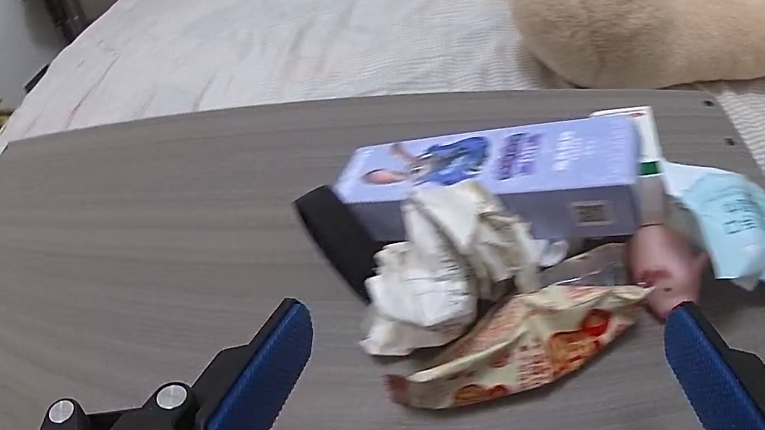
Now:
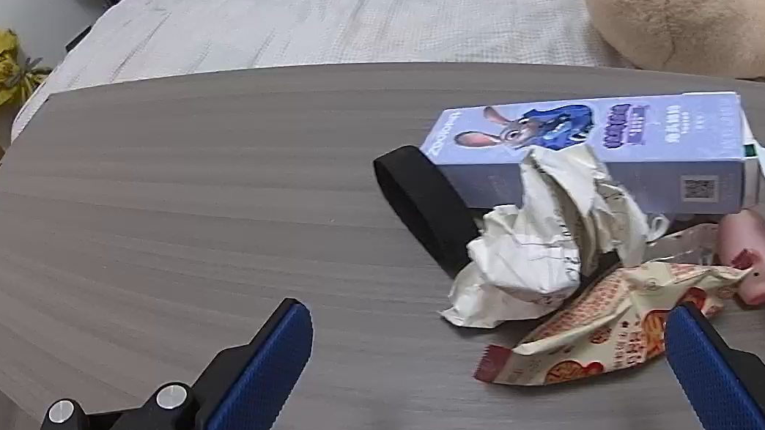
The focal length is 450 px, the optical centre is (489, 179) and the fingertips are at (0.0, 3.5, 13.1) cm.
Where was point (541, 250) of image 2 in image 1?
[428, 284]
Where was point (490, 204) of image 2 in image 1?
[393, 240]
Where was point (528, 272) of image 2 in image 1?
[415, 306]
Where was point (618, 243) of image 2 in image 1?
[517, 270]
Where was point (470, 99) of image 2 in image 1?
[388, 134]
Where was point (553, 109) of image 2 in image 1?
[453, 143]
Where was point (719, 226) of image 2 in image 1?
[626, 244]
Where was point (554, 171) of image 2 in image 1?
[435, 209]
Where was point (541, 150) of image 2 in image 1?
[429, 188]
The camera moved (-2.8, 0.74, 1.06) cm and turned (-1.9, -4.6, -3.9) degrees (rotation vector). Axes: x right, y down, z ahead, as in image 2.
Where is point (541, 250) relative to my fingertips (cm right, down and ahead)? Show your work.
In image 1: (428, 284)
Lens distortion: small
Without the rotation = (428, 284) rotated by (1.9, 4.6, 3.9) degrees = (458, 265)
Shift in x = 458 - 541 = -83 px
Pixels from centre = 458 - 489 = -31 px
Depth = (focal length · move right - pixels from centre · move ahead) / shift = (450 · (-2.8) - (-31) · 1.06) / (-83) = (-1260 - (-32.86)) / (-83) = -1227.14 / (-83) = 14.8 cm
Right of the camera = (x - centre x) · depth / focal length = (541 - 489) · 14.8 / 450 = 1.7 cm
Down from the camera = (y - centre y) · depth / focal length = (250 - 179) · 14.8 / 450 = 2.3 cm
From the fingertips = (right, down, depth) - fingertips = (1.7, 2.3, 14.8) - (0.0, 3.5, 13.1) = (1.7, -1.2, 1.7) cm
Would the fingertips close on that exact spot? no
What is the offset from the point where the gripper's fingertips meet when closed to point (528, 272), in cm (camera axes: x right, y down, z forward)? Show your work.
In image 1: (415, 306)
Lens distortion: small
Without the rotation = (415, 306) rotated by (1.9, 4.6, 3.9) degrees = (444, 285)
Shift in x = 444 - 528 = -84 px
Pixels from centre = 444 - 489 = -45 px
Depth = (focal length · move right - pixels from centre · move ahead) / shift = (450 · (-2.8) - (-45) · 1.06) / (-84) = (-1260 - (-47.7)) / (-84) = -1212.3 / (-84) = 14.4 cm
Right of the camera = (x - centre x) · depth / focal length = (528 - 489) · 14.4 / 450 = 1.2 cm
Down from the camera = (y - centre y) · depth / focal length = (272 - 179) · 14.4 / 450 = 3.0 cm
From the fingertips = (right, down, depth) - fingertips = (1.2, 3.0, 14.4) - (0.0, 3.5, 13.1) = (1.2, -0.5, 1.3) cm
Would the fingertips close on that exact spot? maybe
